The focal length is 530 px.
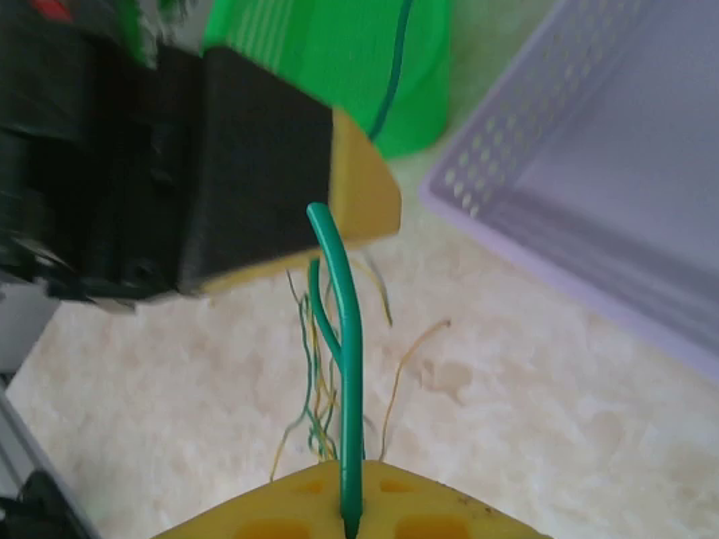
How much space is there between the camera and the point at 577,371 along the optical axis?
1.080 feet

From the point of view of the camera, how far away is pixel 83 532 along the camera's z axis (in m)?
0.476

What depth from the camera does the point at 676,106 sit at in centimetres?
36.6

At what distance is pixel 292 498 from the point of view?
0.247ft

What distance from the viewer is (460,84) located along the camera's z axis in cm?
47.8

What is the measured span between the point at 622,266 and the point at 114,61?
12.69 inches

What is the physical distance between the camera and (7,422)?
2.024 ft

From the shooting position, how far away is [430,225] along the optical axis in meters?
0.430

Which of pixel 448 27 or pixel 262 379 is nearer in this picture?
pixel 448 27

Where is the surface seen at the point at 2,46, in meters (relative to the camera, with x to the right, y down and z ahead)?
(-0.061, -0.038, 0.090)

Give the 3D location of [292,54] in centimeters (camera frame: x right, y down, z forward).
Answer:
(-7.7, -24.7, 61.4)

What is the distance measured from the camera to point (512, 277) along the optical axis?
376 millimetres

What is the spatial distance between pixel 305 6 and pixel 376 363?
1.521 feet

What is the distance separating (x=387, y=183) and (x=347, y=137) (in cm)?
2.3

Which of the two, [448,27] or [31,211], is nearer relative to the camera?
[31,211]

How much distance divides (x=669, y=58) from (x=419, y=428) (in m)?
0.317

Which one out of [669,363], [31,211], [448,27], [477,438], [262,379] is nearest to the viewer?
[31,211]
